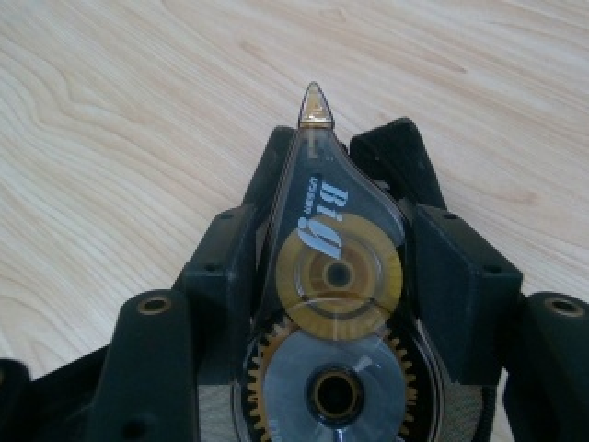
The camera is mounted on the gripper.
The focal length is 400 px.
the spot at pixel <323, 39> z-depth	277 mm
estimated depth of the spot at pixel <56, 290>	223 mm
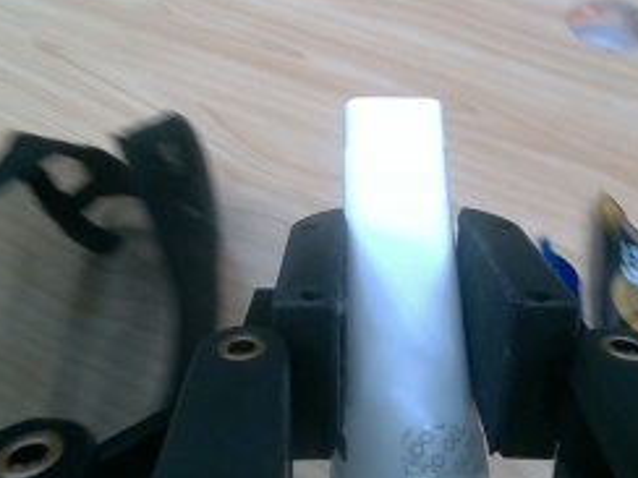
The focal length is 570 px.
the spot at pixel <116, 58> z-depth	316 mm
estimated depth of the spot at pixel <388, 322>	91 mm
